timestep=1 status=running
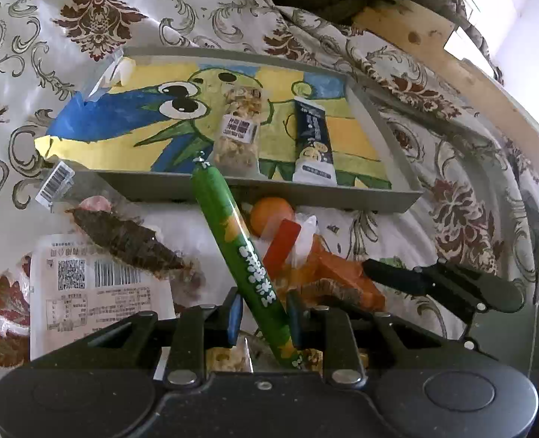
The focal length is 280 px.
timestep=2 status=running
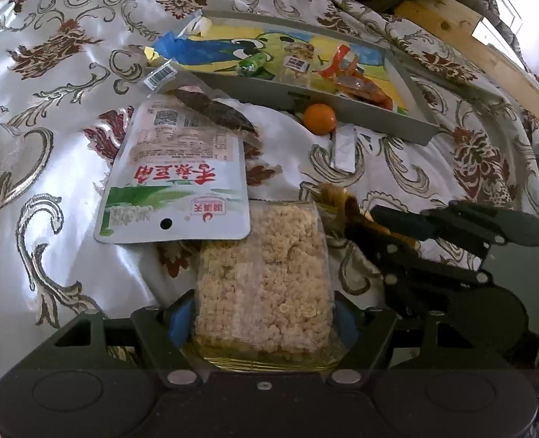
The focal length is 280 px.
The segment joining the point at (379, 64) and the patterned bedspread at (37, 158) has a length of 51.4 cm.
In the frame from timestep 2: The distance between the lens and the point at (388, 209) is 19.1 cm.
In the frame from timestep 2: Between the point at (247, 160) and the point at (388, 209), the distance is 11.8 cm.
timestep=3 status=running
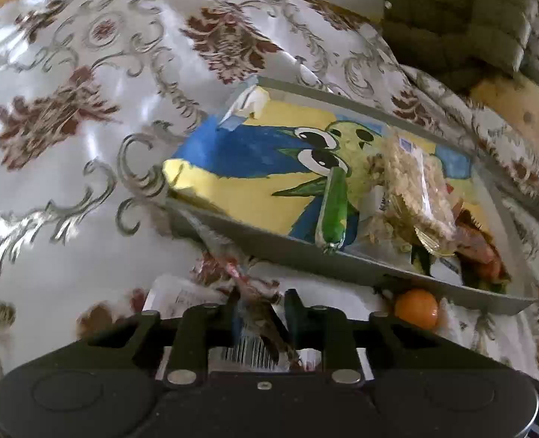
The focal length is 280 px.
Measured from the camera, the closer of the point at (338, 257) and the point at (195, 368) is the point at (195, 368).
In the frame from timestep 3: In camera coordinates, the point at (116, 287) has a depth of 13.6 cm.
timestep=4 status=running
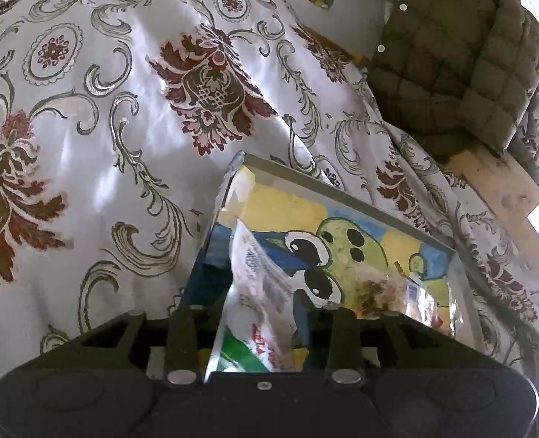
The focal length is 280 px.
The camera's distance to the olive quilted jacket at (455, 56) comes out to 45.2 cm.
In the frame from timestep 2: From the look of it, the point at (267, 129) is 25.0 cm from the camera.
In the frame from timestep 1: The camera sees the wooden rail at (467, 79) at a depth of 36.4 cm.
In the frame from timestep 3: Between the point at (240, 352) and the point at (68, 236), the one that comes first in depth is the point at (240, 352).
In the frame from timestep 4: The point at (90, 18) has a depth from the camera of 20.5 cm.
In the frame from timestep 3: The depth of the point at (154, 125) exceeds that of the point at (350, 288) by 8.2 cm.
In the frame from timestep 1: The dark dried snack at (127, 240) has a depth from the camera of 16.2 cm.
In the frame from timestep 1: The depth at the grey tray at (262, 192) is 21.3 cm.
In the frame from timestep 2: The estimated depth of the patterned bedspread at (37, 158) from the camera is 12.7 cm.
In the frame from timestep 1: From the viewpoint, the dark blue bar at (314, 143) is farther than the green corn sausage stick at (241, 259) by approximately 15.5 cm.
